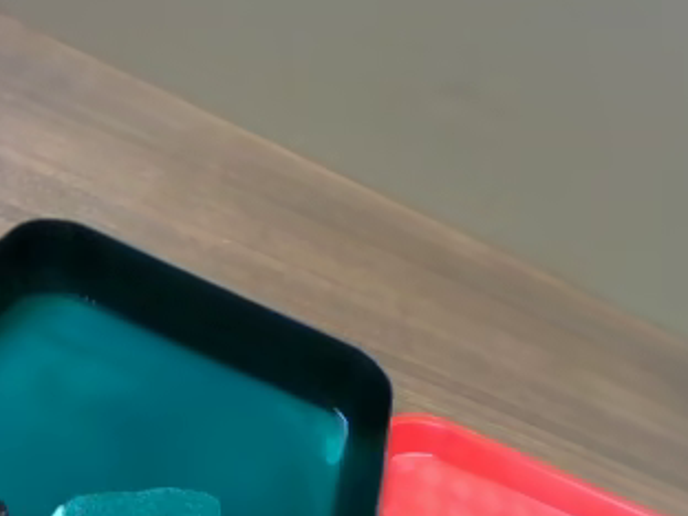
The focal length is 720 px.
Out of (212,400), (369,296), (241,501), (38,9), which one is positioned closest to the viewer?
(241,501)

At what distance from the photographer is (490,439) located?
1.234ft

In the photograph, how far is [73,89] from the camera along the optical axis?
540 mm

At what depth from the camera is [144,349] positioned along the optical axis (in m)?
0.346

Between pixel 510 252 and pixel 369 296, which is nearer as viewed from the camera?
pixel 369 296

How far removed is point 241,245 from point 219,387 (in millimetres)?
137

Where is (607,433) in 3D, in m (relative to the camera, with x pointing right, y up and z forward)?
(0.176, -0.117, 0.465)

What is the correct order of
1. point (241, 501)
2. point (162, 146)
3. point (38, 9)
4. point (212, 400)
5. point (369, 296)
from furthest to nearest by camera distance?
point (38, 9) → point (162, 146) → point (369, 296) → point (212, 400) → point (241, 501)

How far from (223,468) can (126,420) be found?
1.82 inches

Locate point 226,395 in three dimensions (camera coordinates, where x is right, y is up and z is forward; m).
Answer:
(-0.056, -0.066, 0.344)

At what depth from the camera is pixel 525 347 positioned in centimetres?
51.4

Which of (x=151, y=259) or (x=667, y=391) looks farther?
(x=667, y=391)

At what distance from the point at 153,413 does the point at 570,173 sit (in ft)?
1.354

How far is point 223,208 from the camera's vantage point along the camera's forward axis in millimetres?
493

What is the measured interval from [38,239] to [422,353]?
9.15 inches

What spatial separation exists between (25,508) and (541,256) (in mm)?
483

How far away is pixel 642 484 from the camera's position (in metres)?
0.434

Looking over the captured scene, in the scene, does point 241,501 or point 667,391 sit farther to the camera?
point 667,391

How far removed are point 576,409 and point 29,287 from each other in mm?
342

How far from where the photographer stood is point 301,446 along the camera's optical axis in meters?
0.337

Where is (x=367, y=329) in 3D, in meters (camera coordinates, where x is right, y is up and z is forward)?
(0.015, -0.045, 0.447)

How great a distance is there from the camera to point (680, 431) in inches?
20.06

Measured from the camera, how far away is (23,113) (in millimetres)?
484
